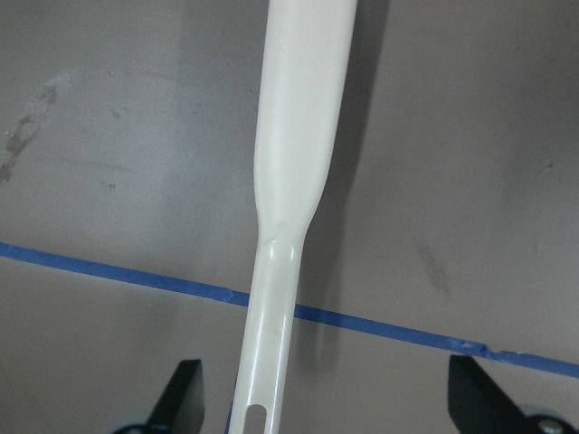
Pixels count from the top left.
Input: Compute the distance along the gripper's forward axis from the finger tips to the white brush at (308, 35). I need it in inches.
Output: Approx. 1.2 inches.
